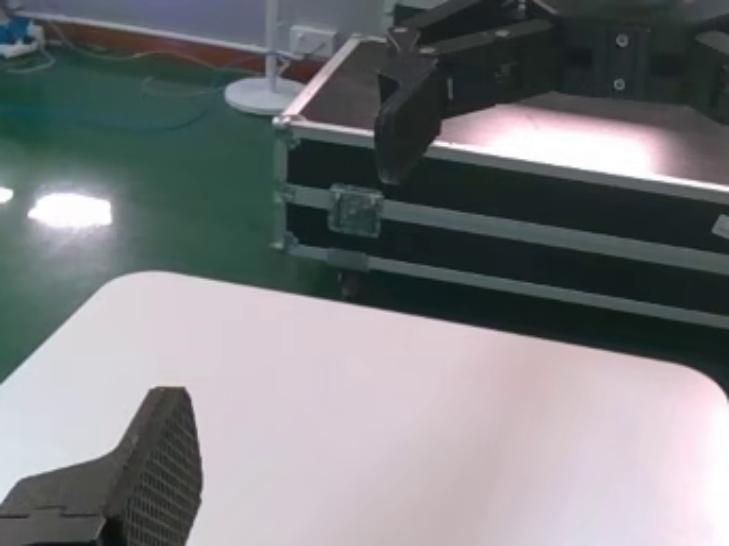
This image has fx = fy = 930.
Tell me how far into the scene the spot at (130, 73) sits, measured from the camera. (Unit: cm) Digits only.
380.3
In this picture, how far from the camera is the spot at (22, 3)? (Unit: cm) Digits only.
399.6
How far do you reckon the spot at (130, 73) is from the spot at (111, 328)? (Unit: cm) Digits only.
315.8
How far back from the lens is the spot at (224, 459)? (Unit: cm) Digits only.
68.5
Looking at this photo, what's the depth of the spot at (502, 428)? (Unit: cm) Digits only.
72.2
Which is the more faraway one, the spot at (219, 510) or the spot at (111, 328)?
spot at (111, 328)
